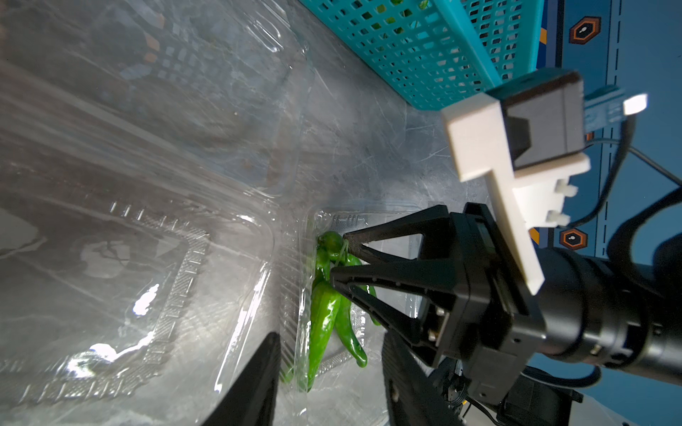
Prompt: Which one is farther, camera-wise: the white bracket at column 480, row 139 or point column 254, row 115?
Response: point column 254, row 115

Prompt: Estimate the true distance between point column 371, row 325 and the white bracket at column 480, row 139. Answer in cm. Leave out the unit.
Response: 22.0

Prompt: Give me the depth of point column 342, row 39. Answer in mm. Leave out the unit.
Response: 208

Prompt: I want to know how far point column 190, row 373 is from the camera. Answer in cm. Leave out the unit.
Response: 15.4

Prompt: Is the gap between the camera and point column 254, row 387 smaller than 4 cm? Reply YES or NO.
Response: NO

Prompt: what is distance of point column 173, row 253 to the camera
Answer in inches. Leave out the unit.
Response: 5.7

